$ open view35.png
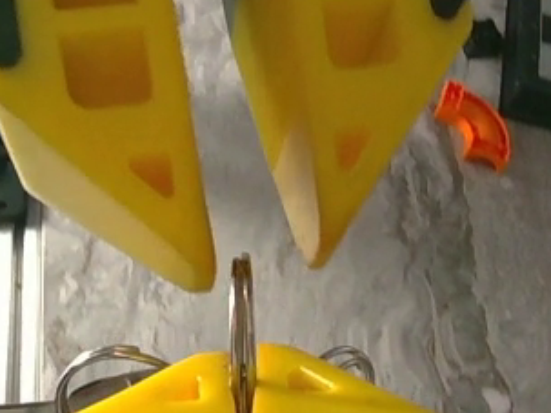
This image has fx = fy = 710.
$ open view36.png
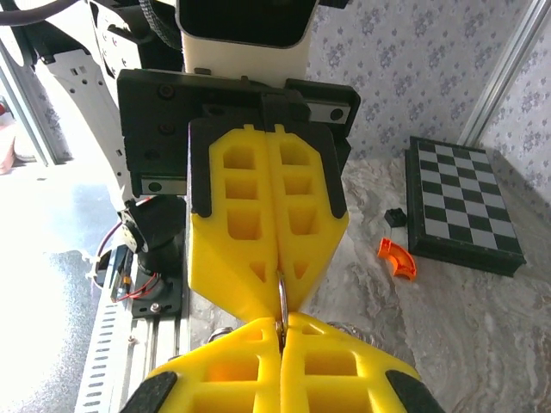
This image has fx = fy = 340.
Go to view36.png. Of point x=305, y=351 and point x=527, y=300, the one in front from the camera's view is point x=305, y=351.
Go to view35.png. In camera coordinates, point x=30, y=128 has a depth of 9 centimeters.
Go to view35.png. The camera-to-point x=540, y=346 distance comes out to 52 centimeters.
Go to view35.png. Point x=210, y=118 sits 58 centimeters from the camera.
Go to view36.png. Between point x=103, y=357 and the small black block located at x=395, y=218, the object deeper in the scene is the small black block located at x=395, y=218.
